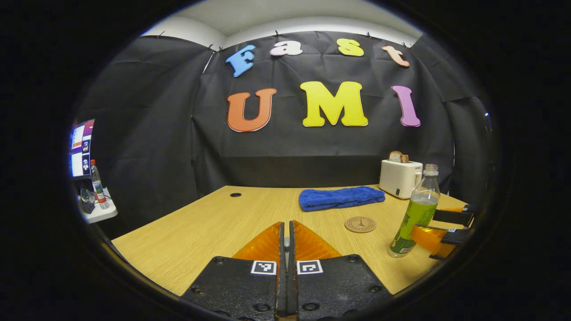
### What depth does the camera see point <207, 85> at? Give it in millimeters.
roughly 749 millimeters

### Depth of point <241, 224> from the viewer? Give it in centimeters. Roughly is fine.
roughly 36 centimeters

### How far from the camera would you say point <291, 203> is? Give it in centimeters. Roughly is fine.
roughly 53 centimeters

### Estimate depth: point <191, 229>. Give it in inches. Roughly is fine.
roughly 11 inches

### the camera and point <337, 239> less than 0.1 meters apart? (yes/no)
no

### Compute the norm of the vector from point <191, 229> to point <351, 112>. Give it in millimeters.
roughly 847 millimeters

